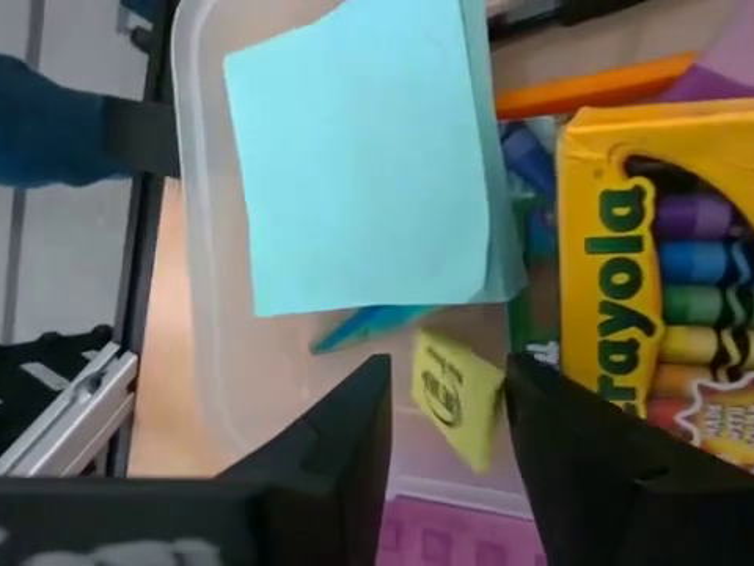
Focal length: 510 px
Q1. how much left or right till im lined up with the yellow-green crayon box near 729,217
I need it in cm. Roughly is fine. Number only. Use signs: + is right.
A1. 4

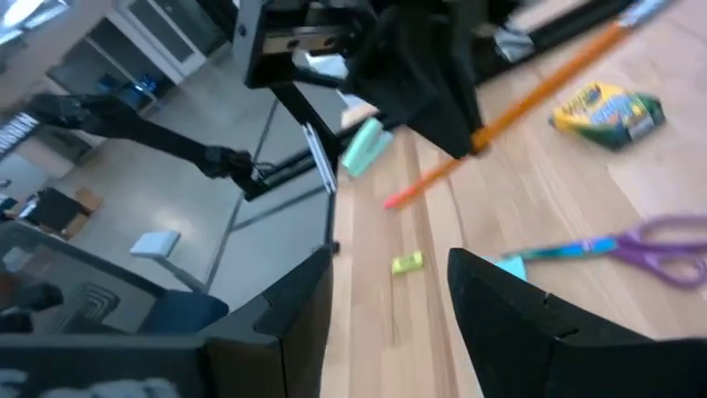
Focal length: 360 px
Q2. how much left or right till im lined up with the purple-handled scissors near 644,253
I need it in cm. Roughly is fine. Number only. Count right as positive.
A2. 28

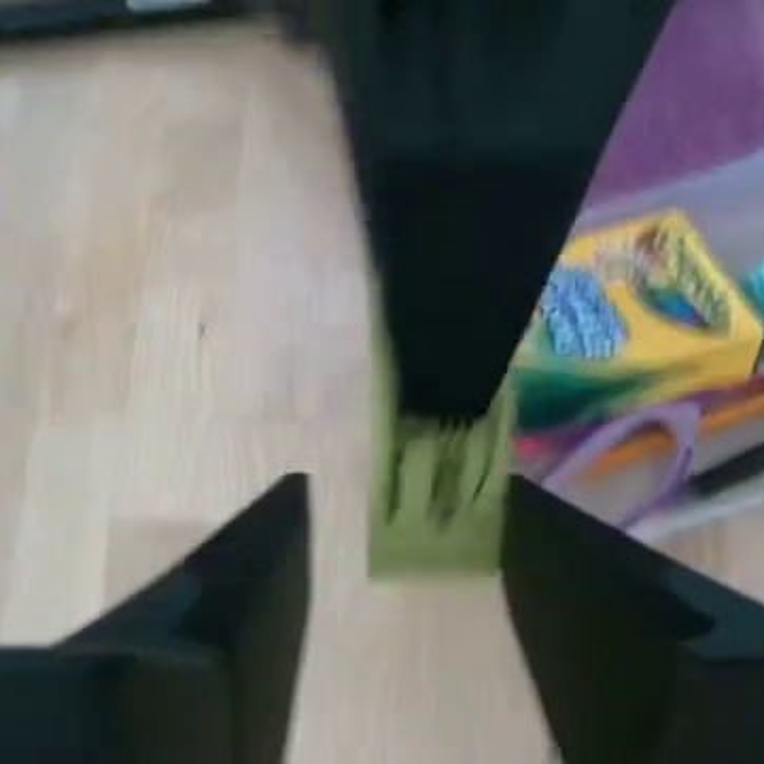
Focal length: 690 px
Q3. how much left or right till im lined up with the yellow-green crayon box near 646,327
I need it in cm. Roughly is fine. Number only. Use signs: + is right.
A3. 10

